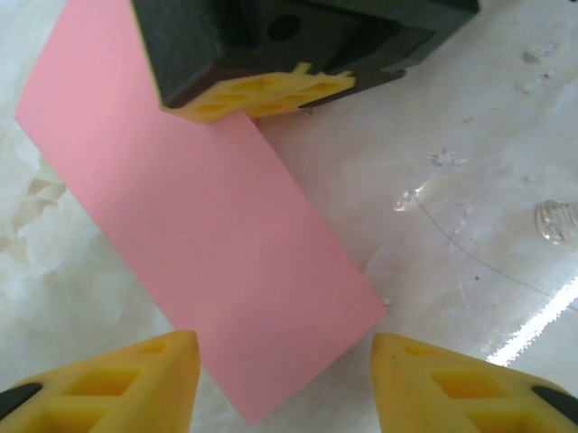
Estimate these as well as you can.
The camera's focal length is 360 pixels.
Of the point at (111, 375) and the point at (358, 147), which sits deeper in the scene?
The point at (358, 147) lies farther out.
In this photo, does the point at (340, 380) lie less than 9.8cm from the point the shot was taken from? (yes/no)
No
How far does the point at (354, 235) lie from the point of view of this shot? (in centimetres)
Maybe 13.4cm.
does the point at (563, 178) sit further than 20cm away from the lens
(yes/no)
No
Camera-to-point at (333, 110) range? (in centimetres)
Its depth is about 13.7cm.
